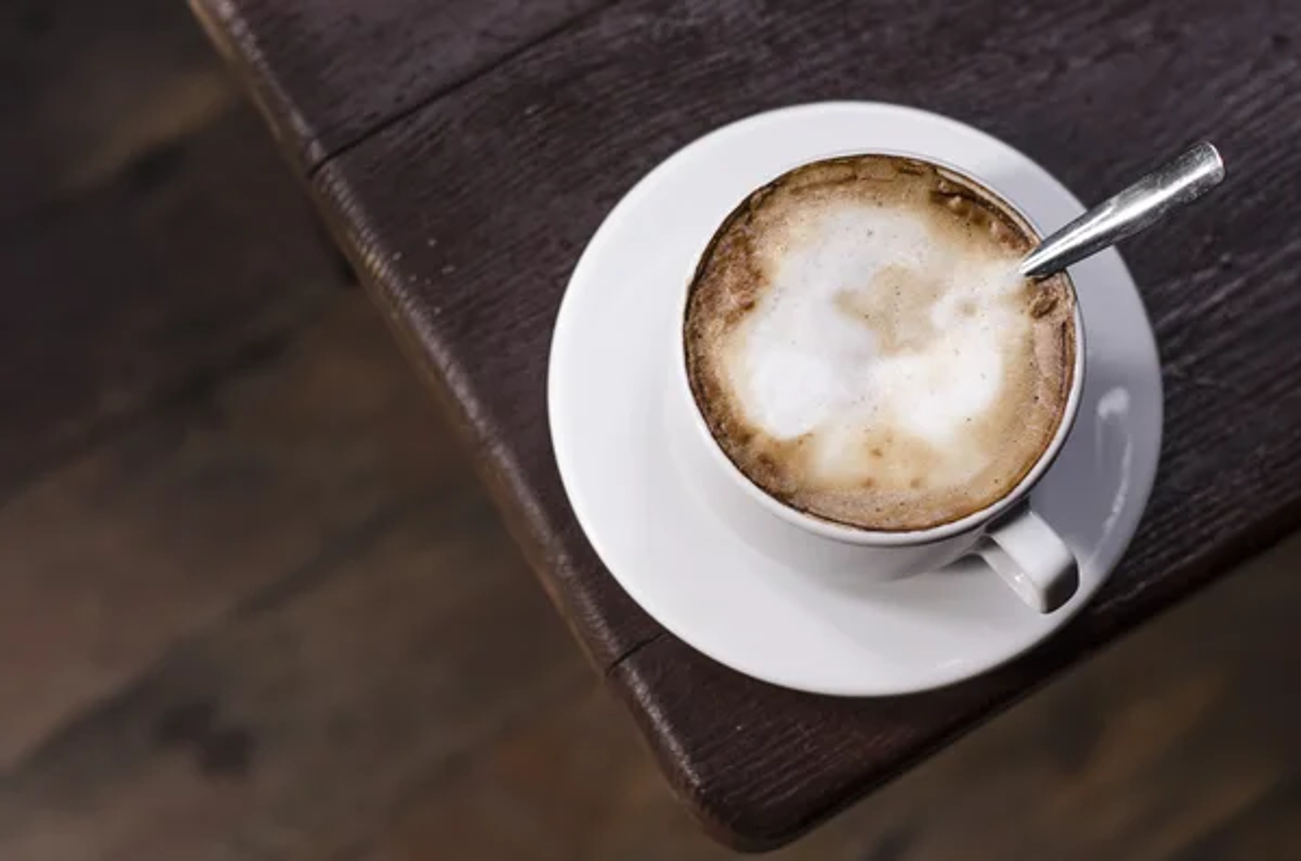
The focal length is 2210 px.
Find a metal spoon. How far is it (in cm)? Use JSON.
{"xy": [1128, 211], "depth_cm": 50.1}
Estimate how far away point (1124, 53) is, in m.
0.595
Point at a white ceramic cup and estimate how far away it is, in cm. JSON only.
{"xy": [870, 547], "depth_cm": 49.2}
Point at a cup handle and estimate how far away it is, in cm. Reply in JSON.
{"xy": [1031, 560], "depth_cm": 49.0}
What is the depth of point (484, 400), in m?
0.571
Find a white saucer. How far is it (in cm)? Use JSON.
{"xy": [714, 554], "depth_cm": 54.0}
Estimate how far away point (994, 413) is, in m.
0.507
